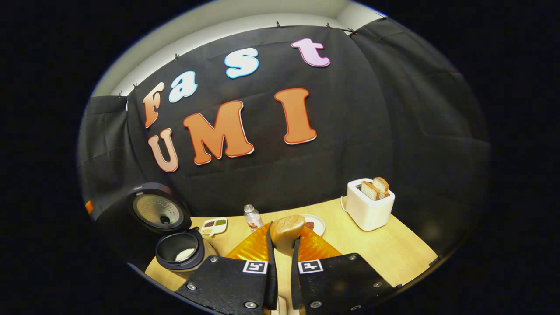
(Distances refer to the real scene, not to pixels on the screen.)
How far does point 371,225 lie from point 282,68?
88.2 centimetres

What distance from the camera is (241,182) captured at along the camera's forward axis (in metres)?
0.73

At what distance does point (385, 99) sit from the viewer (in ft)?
1.91

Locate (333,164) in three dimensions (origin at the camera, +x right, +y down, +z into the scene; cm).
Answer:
(27.6, 2.7, 69.8)

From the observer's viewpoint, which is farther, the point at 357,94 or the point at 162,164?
the point at 162,164

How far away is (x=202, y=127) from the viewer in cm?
63.8

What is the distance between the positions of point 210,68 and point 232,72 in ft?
0.52

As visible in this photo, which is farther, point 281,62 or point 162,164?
point 162,164

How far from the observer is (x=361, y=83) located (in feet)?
1.89

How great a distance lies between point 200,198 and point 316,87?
100.2 cm

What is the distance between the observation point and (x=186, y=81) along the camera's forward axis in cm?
56.8

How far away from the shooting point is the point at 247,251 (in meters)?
0.08

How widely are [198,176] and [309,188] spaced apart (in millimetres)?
647

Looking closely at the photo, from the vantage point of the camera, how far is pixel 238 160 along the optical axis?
69.5 centimetres

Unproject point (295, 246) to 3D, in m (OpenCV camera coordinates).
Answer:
(0.012, 0.078, 0.091)

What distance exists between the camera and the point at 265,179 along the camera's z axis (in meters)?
0.72

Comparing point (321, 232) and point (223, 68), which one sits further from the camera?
point (223, 68)

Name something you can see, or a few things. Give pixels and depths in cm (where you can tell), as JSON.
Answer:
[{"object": "bottle", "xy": [252, 218], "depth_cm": 48.5}, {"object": "small tray", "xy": [215, 225], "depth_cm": 64.0}, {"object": "plate", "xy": [317, 224], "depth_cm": 52.6}, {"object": "toaster", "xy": [370, 206], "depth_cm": 37.2}, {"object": "rice cooker", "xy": [182, 251]}]
